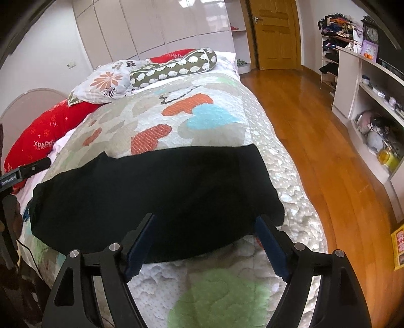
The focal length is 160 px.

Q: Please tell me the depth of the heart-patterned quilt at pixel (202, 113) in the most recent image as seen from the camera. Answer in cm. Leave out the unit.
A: 29.4
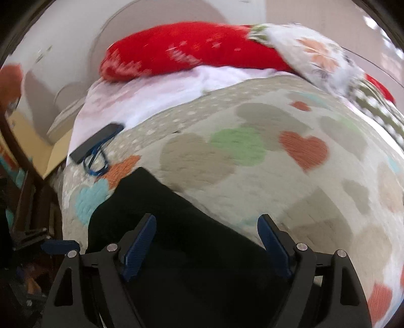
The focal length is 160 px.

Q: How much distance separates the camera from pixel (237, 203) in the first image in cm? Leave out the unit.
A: 14.9
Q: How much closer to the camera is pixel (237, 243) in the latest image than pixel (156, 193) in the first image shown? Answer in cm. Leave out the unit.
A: 5.1
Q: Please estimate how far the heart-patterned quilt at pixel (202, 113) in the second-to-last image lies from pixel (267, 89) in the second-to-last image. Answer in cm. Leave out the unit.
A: 166.3
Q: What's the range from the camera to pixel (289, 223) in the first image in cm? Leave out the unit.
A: 15.3
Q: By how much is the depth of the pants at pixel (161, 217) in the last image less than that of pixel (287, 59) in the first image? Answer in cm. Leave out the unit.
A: 174.1
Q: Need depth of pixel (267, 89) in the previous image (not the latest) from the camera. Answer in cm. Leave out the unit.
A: 151.7
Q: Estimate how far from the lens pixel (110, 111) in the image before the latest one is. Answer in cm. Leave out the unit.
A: 48.9
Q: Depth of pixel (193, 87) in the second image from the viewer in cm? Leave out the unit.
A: 40.5
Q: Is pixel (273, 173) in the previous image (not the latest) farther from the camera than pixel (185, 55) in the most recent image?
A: No.
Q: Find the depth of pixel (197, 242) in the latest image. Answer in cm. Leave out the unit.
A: 12.4
